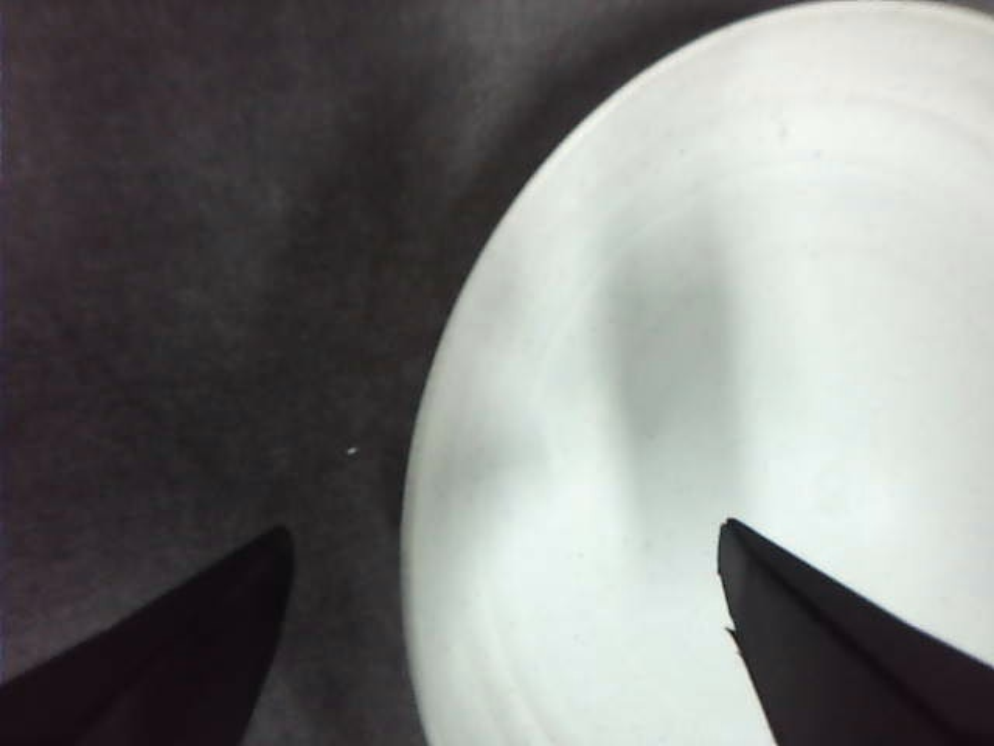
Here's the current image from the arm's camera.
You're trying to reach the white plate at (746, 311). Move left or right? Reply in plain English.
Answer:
Relative to the gripper, the white plate at (746, 311) is on the right.
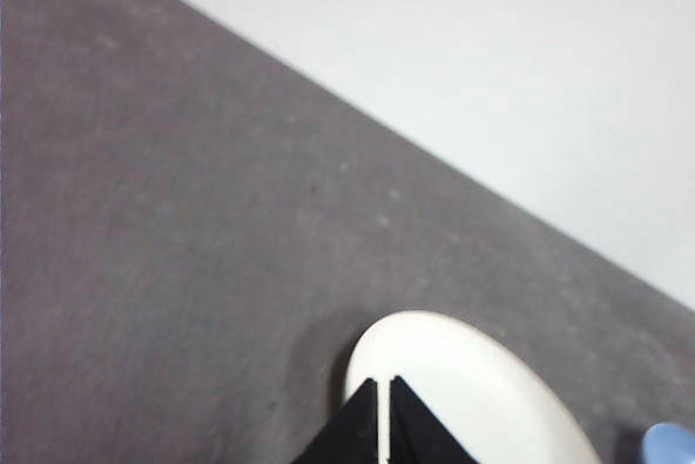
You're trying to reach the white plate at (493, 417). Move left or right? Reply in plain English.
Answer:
Relative to the gripper, the white plate at (493, 417) is on the right.
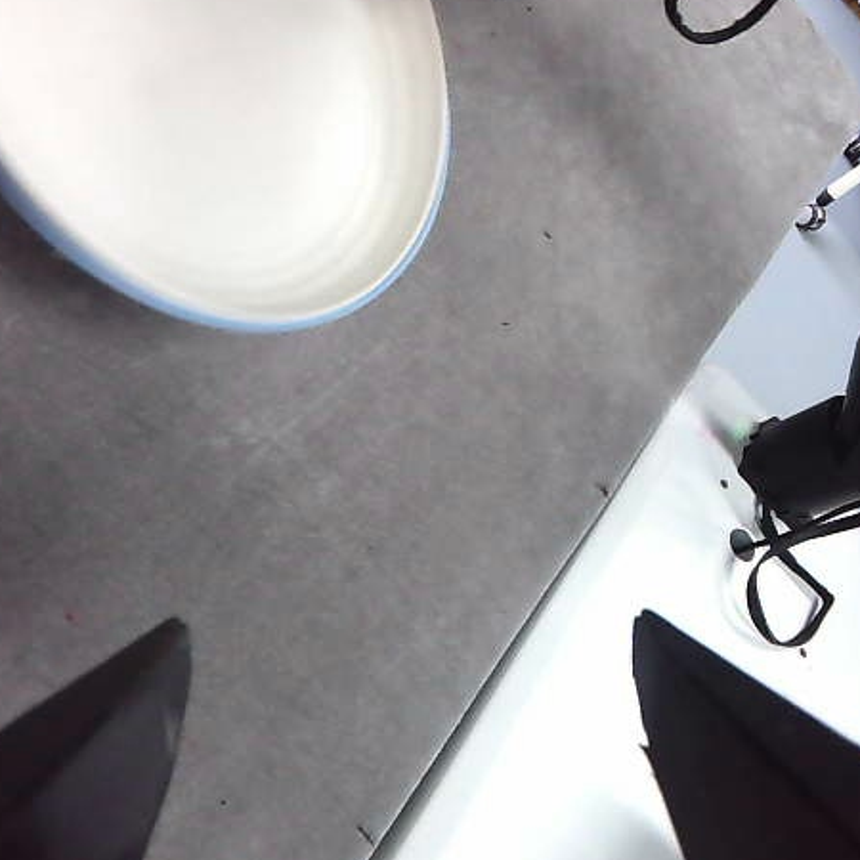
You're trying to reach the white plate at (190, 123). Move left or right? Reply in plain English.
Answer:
Relative to the gripper, the white plate at (190, 123) is on the left.
